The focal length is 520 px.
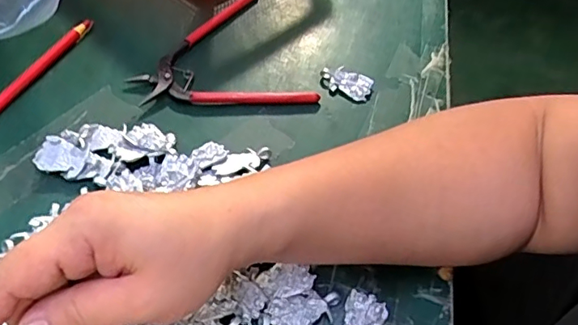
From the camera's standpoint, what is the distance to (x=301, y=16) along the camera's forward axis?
48.7 cm

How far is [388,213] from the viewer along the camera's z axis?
0.924 feet

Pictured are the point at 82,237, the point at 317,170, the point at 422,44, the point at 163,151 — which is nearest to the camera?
the point at 82,237

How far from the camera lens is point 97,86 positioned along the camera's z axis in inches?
16.54

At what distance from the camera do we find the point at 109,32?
1.522 ft

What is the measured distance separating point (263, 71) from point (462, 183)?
0.681 ft

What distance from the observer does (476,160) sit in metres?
0.29

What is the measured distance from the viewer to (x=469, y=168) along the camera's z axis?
292mm

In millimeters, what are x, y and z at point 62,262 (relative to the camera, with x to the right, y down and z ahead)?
(-91, 40, 212)

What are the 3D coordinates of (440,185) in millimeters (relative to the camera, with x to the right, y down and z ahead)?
(83, 12, 287)

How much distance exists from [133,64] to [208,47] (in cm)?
6.5

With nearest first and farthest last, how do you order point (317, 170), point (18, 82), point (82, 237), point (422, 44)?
point (82, 237) < point (317, 170) < point (18, 82) < point (422, 44)

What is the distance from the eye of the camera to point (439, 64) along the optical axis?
453mm

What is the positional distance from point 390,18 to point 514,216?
259 millimetres

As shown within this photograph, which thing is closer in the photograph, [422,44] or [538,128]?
[538,128]

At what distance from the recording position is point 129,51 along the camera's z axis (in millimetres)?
447

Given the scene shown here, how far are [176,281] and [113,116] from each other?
217mm

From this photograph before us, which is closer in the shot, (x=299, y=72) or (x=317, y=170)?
(x=317, y=170)

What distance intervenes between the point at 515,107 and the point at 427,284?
4.76 inches

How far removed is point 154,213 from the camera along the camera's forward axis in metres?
0.23

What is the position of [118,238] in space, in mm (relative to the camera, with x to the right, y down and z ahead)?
(-70, 31, 215)

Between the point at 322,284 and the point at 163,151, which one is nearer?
the point at 322,284

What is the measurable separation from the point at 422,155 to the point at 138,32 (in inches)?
11.51
